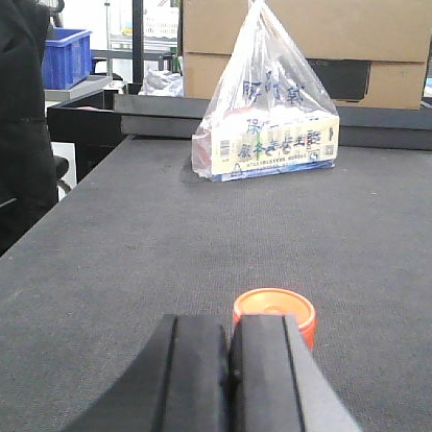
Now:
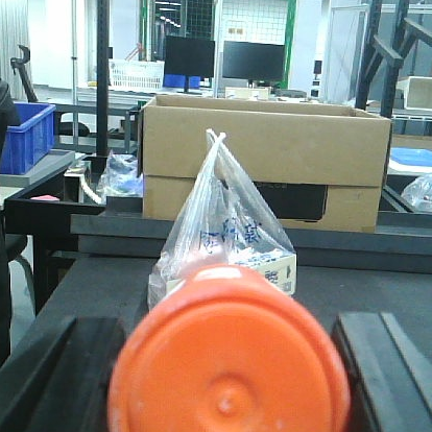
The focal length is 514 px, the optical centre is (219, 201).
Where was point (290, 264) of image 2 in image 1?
[333, 126]
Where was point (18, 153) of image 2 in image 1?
[58, 69]
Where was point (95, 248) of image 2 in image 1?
[137, 129]
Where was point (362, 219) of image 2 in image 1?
[406, 99]
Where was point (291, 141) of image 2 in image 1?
[333, 13]
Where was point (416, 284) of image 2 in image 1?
out of view
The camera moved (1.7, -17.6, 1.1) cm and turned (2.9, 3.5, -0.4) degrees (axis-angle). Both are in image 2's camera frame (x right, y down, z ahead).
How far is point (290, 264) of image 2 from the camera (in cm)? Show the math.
Same point in image 1: (333, 126)
Lens distortion: small
Without the rotation = (333, 126) rotated by (-2.9, -3.5, 0.4) degrees = (300, 154)
Shift in y = 154 - 264 = -110 px
Pixels from centre = 154 - 201 = -47 px
Depth = (focal length * move down - pixels from centre * move ahead) / shift = (514 * (-17.6) - (-47) * 1.1) / (-110) = (-9046.4 - (-51.7)) / (-110) = -8994.7 / (-110) = 81.8 cm
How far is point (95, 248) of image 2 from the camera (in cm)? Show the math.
Same point in image 1: (137, 129)
Lens distortion: small
Without the rotation = (137, 129) rotated by (-2.9, -3.5, 0.4) degrees = (105, 154)
Shift in y = 154 - 248 = -94 px
Pixels from centre = 154 - 201 = -47 px
Depth = (focal length * move down - pixels from centre * move ahead) / shift = (514 * (-17.6) - (-47) * 1.1) / (-94) = (-9046.4 - (-51.7)) / (-94) = -8994.7 / (-94) = 95.7 cm
